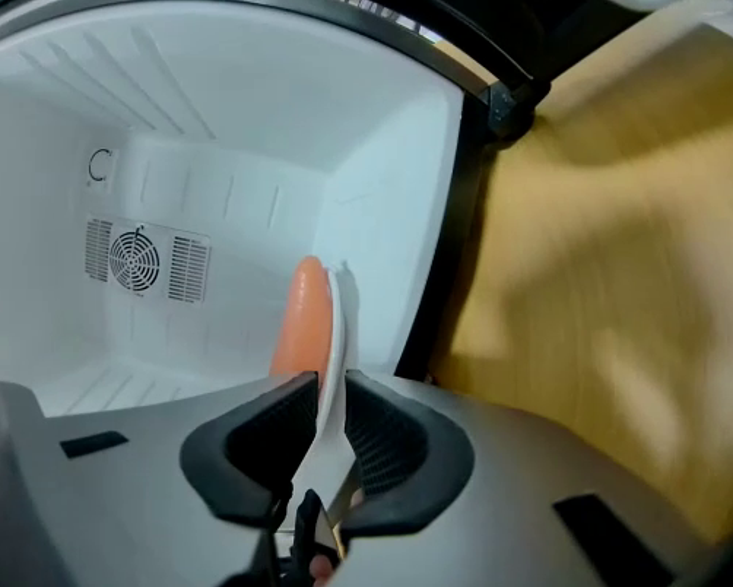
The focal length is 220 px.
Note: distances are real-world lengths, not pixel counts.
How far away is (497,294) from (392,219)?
0.07 m

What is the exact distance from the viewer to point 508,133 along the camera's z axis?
101mm

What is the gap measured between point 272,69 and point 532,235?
172mm

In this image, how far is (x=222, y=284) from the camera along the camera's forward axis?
0.846 ft

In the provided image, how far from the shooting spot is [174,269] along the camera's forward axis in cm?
22.6

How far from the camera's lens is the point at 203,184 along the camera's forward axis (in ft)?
0.69

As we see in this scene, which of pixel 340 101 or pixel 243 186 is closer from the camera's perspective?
pixel 340 101

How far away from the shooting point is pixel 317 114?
0.13 m

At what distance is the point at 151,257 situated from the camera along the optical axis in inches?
8.12

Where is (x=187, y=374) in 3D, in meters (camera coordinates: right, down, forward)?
(-0.268, 0.136, 0.269)

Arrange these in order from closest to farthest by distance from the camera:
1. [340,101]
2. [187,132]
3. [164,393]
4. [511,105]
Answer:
1. [511,105]
2. [340,101]
3. [187,132]
4. [164,393]

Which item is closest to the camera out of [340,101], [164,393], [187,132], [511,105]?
[511,105]

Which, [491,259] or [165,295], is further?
[165,295]

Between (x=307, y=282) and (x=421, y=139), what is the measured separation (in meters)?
0.11

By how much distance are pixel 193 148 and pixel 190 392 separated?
33.9 cm

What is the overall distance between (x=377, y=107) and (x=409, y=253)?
97mm

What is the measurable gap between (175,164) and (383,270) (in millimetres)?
292

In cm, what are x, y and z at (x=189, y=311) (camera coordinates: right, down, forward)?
(-24.3, 3.3, 24.9)

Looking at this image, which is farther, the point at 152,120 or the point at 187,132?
the point at 187,132

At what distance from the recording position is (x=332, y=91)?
10.0 cm

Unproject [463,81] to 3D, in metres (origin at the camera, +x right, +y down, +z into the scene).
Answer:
(0.058, -0.112, 0.084)

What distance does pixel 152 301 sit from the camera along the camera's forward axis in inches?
8.81

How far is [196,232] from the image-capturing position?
0.738 feet
